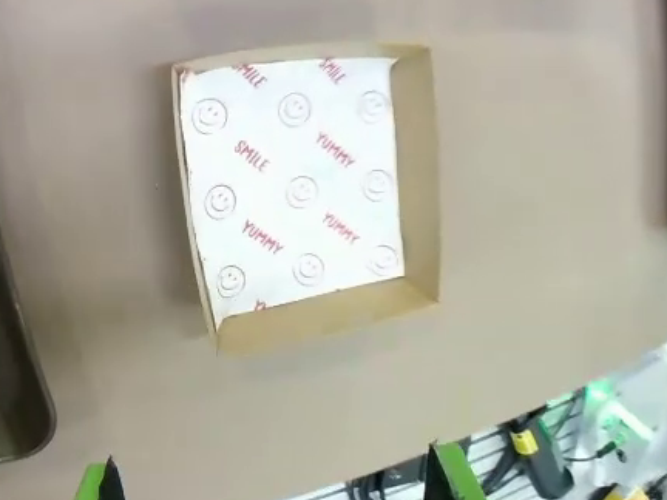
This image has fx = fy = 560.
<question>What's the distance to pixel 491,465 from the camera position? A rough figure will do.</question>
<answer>0.64 m from the camera.</answer>
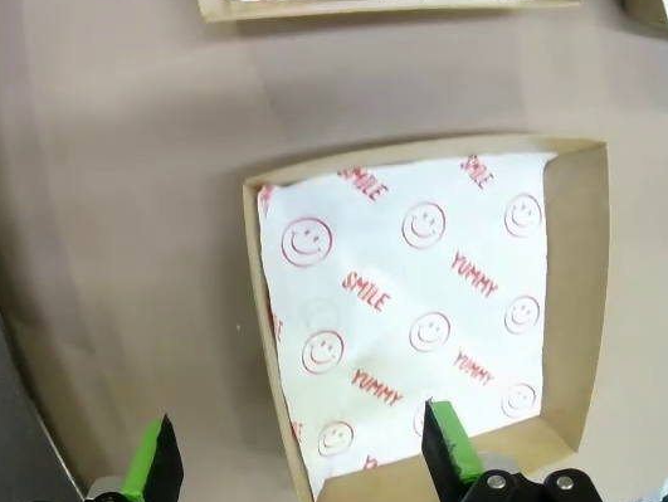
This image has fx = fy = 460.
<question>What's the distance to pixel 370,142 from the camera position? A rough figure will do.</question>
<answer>0.16 m from the camera.</answer>
